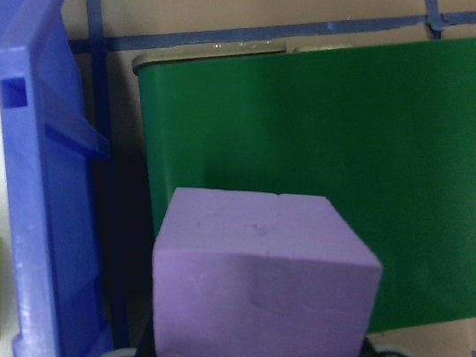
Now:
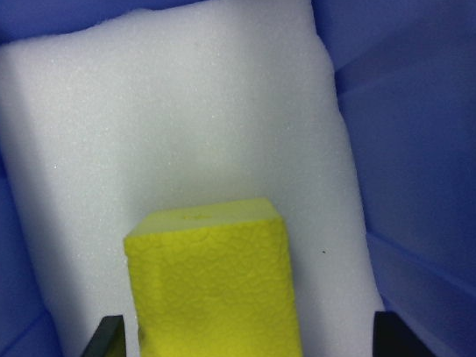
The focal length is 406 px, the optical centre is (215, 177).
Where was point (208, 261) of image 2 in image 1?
out of view
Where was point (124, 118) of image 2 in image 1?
out of view
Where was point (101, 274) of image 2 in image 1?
out of view
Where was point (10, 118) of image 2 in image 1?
out of view
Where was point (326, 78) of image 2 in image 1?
hidden
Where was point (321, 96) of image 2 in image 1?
hidden
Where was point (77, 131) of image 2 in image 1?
out of view
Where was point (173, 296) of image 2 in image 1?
out of view
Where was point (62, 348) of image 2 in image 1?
out of view
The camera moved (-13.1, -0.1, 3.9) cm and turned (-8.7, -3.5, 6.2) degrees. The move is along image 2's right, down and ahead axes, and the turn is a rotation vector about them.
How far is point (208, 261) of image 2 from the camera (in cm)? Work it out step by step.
Same point in image 1: out of view, so can't triangulate
Depth: about 14.5 cm
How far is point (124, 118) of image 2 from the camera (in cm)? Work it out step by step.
Same point in image 1: out of view, so can't triangulate
Depth: about 20.1 cm
